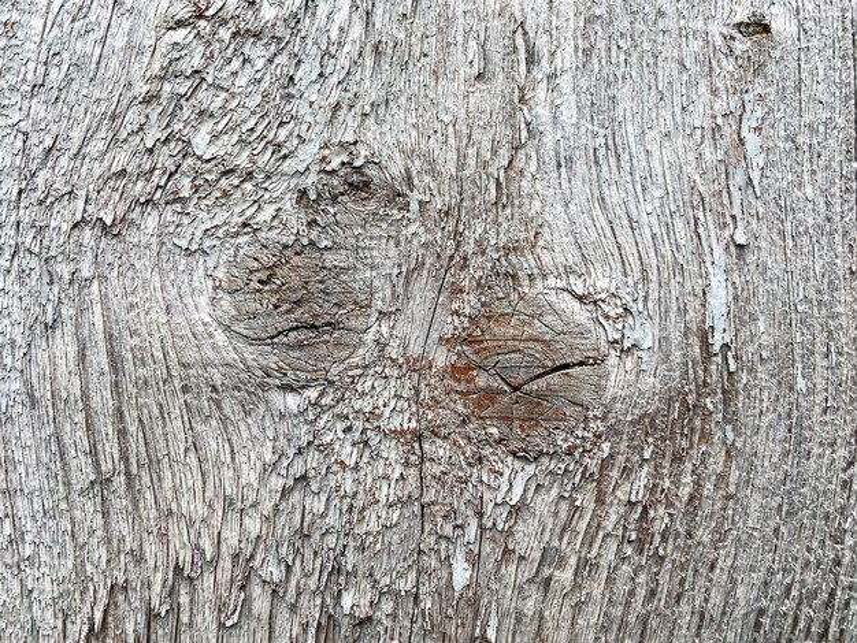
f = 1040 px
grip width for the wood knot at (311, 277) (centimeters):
3.4
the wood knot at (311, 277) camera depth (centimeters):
22.1
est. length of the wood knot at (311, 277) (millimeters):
48
